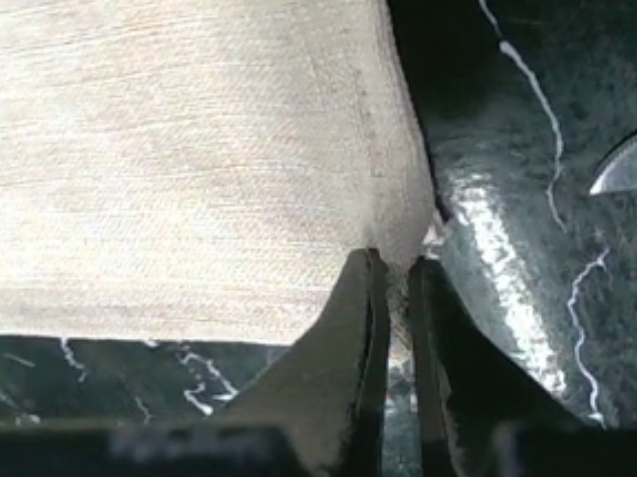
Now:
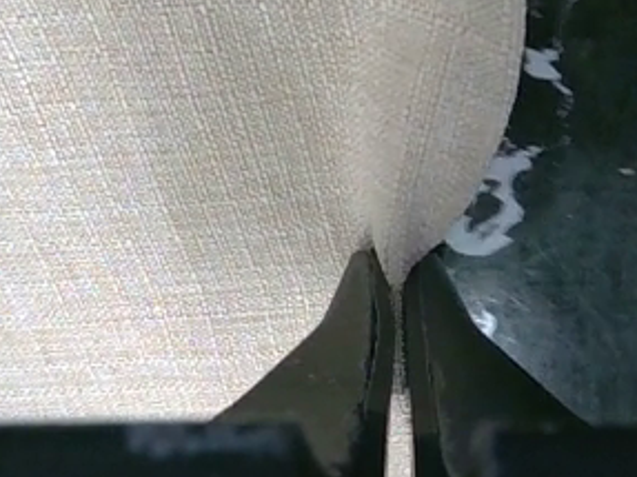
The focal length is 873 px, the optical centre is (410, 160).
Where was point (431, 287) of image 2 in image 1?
on the gripper
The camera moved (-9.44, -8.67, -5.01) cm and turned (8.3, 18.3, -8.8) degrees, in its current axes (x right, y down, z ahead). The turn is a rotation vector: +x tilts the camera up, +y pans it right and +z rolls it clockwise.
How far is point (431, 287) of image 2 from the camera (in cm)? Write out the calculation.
Match in image 1: it moves with the camera, so can't triangulate
Estimated depth ≈ 12.4 cm
